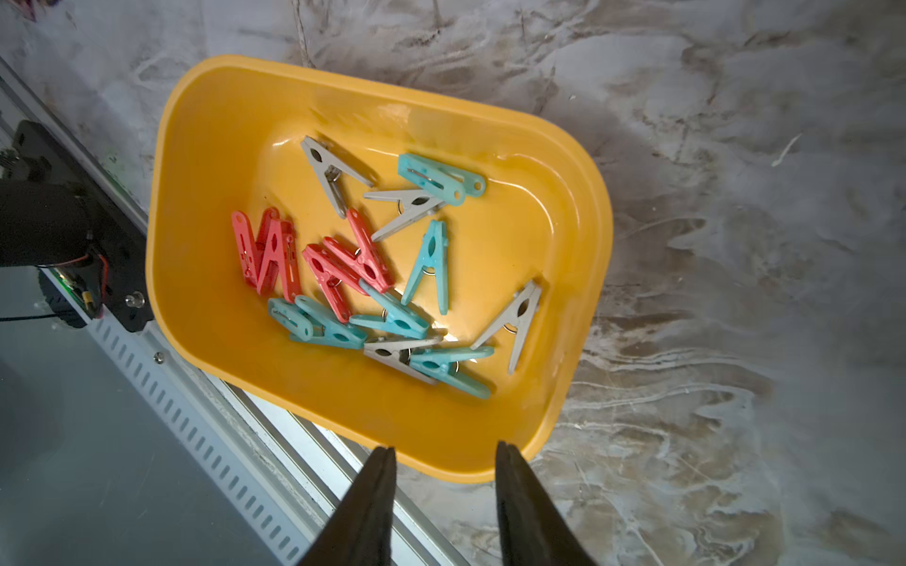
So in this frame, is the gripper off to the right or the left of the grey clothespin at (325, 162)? Right.
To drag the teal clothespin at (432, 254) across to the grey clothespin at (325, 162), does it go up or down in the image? Up.
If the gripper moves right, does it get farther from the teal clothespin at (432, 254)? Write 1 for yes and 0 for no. 1
